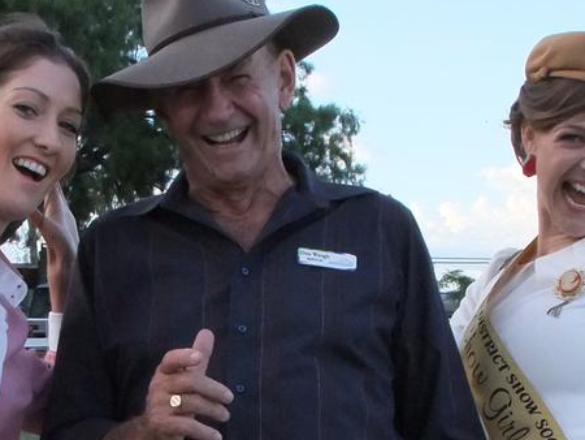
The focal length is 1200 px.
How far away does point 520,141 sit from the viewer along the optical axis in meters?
3.33

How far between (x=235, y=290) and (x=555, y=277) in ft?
2.77

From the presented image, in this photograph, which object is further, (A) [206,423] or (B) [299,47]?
(B) [299,47]

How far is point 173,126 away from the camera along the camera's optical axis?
3022 mm

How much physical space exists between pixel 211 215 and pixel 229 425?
0.55 m

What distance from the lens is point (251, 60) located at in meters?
2.97

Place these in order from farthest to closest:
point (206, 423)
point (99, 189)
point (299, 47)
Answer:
point (99, 189)
point (299, 47)
point (206, 423)

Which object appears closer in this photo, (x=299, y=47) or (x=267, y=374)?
(x=267, y=374)

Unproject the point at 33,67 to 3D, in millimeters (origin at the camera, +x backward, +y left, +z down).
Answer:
(-3066, 663, -391)

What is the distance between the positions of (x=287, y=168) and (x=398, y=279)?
1.49 ft

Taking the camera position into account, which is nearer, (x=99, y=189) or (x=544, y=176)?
(x=544, y=176)

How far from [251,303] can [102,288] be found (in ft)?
1.33

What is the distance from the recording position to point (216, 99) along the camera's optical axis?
2.92 m

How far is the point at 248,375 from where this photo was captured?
275 centimetres

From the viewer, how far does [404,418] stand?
3009 millimetres

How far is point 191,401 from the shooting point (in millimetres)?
2452

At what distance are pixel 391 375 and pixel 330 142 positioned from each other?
2309 cm

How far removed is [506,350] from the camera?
310 cm

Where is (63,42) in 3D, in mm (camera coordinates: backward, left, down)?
(-3322, 635, -491)

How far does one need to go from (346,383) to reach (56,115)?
1007 mm

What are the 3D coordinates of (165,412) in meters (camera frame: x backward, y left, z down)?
(-2.50, 0.26, 0.40)

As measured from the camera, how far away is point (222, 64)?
2.83 m

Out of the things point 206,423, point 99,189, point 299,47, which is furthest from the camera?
point 99,189
